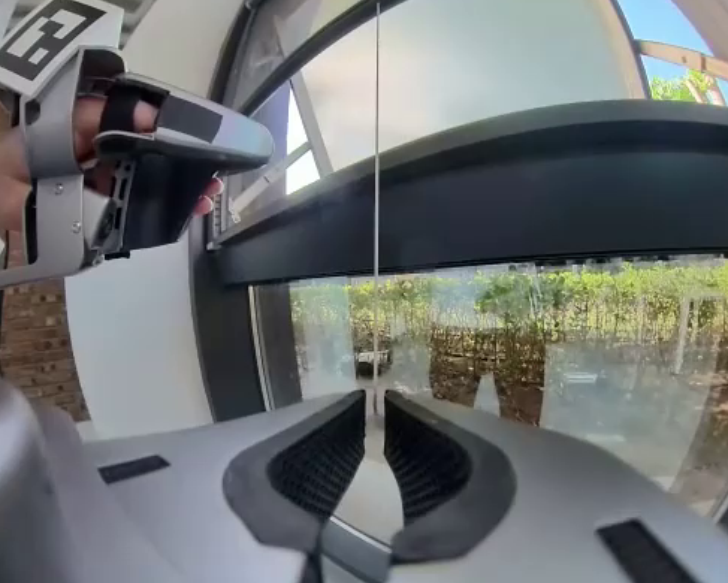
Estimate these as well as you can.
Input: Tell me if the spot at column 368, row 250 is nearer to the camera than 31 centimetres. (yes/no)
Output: Yes
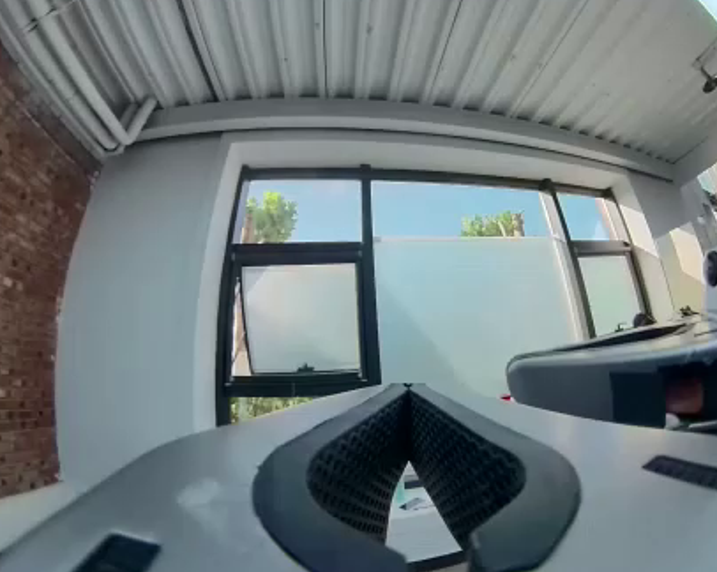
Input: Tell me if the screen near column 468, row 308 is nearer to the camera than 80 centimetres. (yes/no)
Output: No
